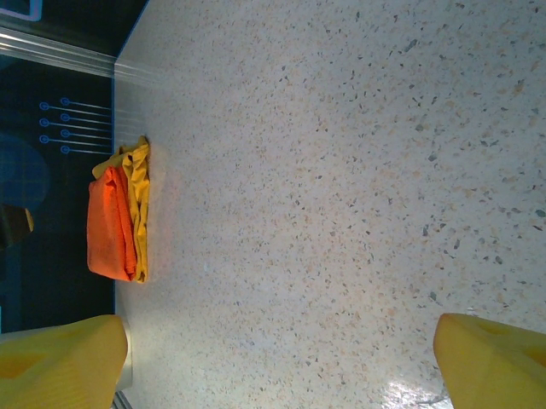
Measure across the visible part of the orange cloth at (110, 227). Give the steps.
True size ~ 18.7 cm
Edge pixels: (108, 167), (112, 278)
Size in pixels = sqrt((112 - 108)**2 + (278 - 167)**2) = 111 px
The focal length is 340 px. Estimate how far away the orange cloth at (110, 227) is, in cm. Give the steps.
Depth = focal length * true size / size in pixels = 340 * 18.7 / 111 = 57.3 cm
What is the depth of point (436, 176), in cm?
16.1
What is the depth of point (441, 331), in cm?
9.0
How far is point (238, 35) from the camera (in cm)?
31.2
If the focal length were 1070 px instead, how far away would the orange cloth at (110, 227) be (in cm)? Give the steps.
Depth = focal length * true size / size in pixels = 1070 * 18.7 / 111 = 180.3 cm
